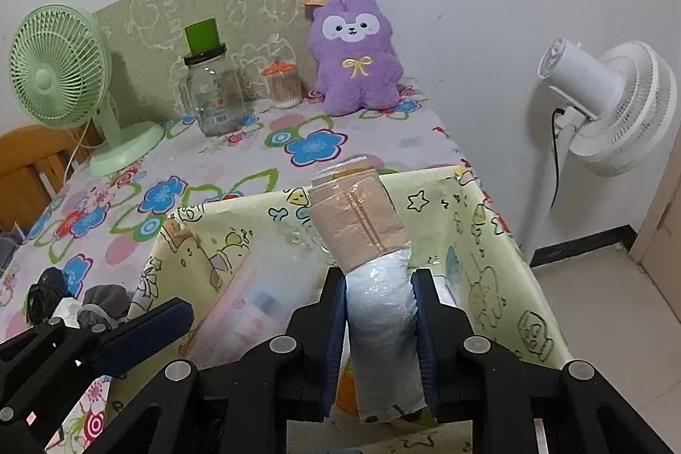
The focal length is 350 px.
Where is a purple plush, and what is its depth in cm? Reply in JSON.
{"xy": [360, 71], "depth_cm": 49.4}
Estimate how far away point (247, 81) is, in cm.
61.2
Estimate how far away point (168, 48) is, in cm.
53.8
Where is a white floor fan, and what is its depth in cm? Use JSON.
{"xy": [618, 96], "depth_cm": 50.1}
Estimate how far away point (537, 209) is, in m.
0.922
